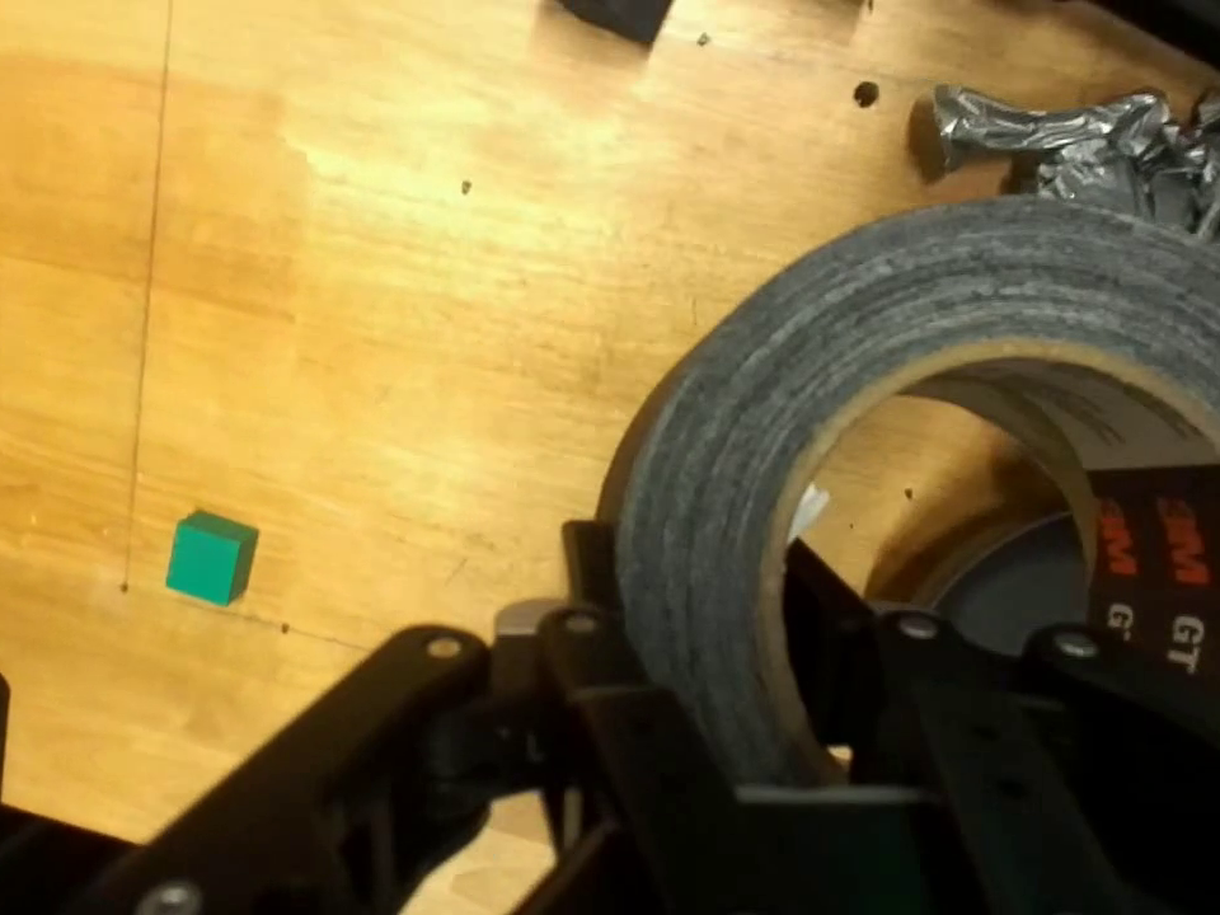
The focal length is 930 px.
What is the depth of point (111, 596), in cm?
47.5
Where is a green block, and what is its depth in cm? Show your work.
Location: (207, 559)
Endpoints: (200, 600), (221, 517)
Apparent size = sqrt((221 - 200)**2 + (600 - 517)**2) = 86 px
True size ~ 4.0 cm
Distance from the camera = focal length * true size / apparent size = 930 * 4.0 / 86 = 43.3 cm
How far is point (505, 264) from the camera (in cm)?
40.6
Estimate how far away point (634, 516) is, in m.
0.14
